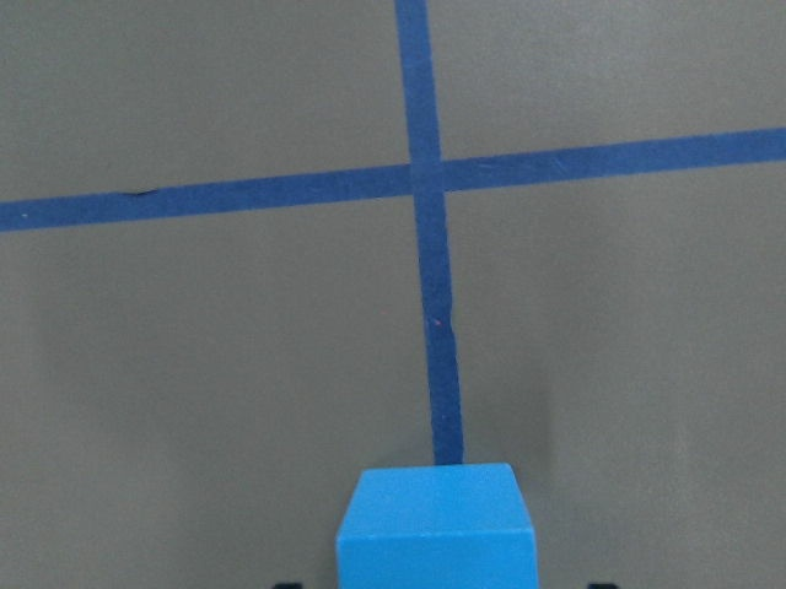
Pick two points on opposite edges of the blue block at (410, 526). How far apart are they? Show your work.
True size ≈ 4.6 cm
Opposite edges: (342, 526), (531, 526)
Size in the image = 531 - 342 = 189 px
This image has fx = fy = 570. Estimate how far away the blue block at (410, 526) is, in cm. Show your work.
Depth = focal length × true size / size in the image = 570 × 4.6 / 189 = 13.9 cm
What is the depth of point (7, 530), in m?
0.197
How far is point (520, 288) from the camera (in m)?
0.180
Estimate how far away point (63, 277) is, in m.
0.191
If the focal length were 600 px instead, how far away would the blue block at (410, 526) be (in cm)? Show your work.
Depth = focal length × true size / size in the image = 600 × 4.6 / 189 = 14.6 cm
